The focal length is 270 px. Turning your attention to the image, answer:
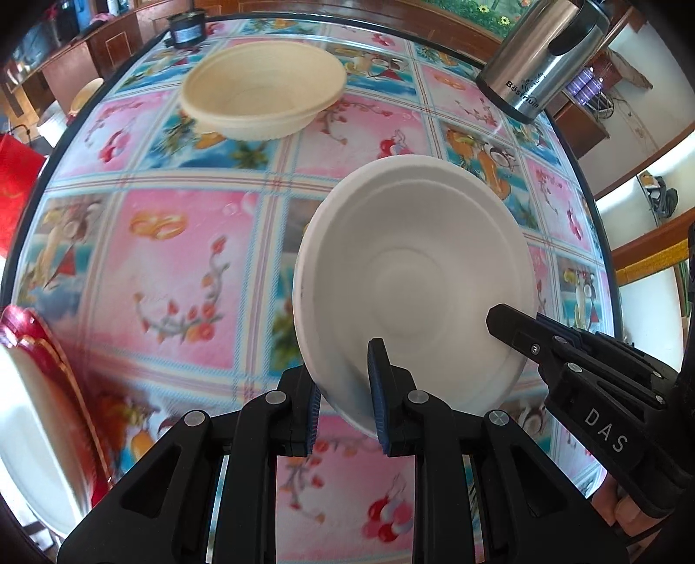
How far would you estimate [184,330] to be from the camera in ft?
0.487

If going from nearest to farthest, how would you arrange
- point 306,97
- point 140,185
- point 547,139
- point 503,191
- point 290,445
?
1. point 290,445
2. point 140,185
3. point 306,97
4. point 503,191
5. point 547,139

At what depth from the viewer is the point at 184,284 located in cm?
15.6

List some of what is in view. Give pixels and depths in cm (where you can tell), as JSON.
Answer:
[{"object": "patterned table", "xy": [183, 260], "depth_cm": 15.9}, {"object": "beige bowl", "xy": [261, 96], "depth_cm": 21.0}, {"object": "steel kettle", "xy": [539, 57]}, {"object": "white bowl", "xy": [413, 295], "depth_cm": 14.9}]

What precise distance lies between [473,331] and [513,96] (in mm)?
388

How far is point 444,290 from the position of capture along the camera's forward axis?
0.151 m

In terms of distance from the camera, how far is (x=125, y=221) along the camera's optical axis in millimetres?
155

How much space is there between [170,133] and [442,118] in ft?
0.958

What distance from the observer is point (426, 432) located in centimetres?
6.2

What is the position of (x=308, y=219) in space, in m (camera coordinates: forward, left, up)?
(0.185, 0.026, 0.046)

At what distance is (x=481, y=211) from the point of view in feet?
0.421

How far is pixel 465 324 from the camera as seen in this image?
146 millimetres

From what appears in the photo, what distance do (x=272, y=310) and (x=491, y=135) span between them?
1.089ft

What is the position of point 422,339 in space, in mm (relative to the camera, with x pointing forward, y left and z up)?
(147, -45, -32)

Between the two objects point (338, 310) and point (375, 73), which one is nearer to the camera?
point (338, 310)

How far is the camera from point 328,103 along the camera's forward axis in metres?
0.166

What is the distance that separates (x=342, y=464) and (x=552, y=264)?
284 mm

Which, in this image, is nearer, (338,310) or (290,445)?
(290,445)
